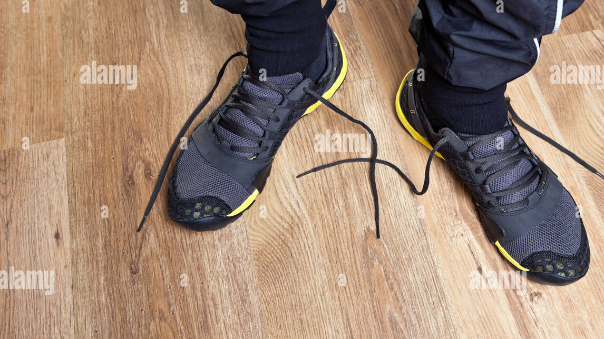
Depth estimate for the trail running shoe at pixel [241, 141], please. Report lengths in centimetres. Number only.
72.0
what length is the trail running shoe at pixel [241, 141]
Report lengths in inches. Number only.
10.8
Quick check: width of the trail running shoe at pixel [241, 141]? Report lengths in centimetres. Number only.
9.4
